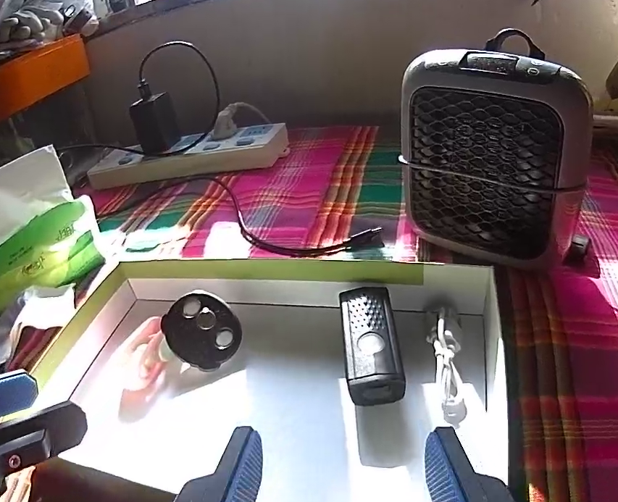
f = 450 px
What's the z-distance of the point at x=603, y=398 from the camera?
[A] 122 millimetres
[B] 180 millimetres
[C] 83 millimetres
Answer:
B
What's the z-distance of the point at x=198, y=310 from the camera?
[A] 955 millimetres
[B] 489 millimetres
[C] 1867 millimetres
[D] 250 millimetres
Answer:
D
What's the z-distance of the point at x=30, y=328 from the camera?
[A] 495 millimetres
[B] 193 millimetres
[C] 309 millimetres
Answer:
C
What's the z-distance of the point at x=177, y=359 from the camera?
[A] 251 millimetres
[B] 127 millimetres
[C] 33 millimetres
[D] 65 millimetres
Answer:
A
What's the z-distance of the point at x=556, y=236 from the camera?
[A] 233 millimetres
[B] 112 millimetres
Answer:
A
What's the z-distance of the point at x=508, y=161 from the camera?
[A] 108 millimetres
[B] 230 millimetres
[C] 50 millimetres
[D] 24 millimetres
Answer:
B
